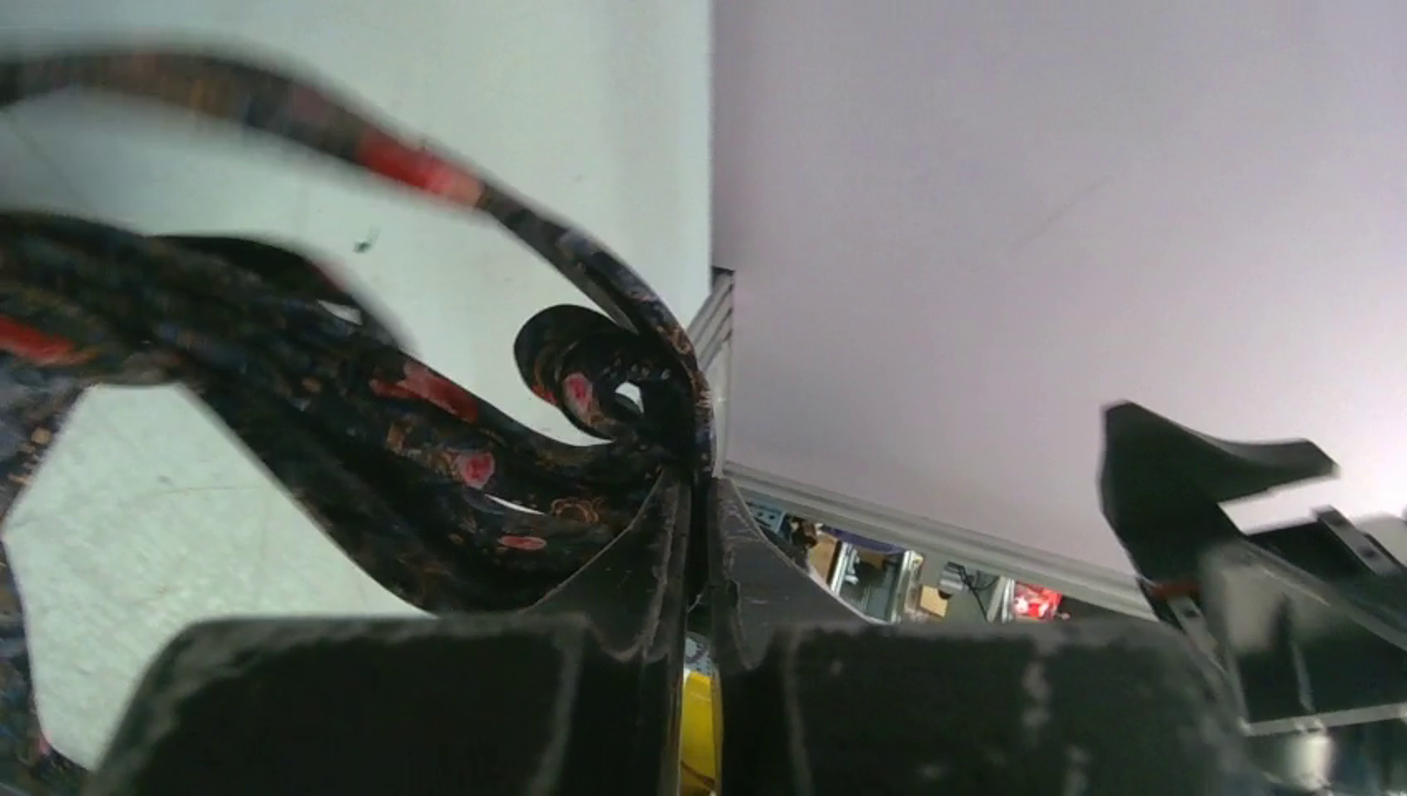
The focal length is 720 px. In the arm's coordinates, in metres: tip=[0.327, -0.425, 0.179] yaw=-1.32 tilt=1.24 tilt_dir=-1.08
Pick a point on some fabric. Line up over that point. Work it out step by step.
Fabric: at (198, 310)
Where the gripper would land: (568, 452)
Offset right in the picture ≈ -0.008 m
Offset up in the picture ≈ 0.023 m
Picture right, in the arm's axes = (cos(yaw), sin(yaw)) = (cos(-1.32), sin(-1.32)) = (0.248, -0.969)
Picture up, in the arm's axes = (-sin(yaw), cos(yaw)) = (0.969, 0.248)
Move = offset right × picture right + offset up × picture up = -0.008 × (0.248, -0.969) + 0.023 × (0.969, 0.248) = (0.020, 0.013) m
Target = tip + move = (0.327, -0.425) + (0.020, 0.013) = (0.347, -0.412) m
Length of the move = √(0.020² + 0.013²) = 0.024 m
Lined up before moving (within 0.02 m)? 0.024 ≥ 0.02, so no
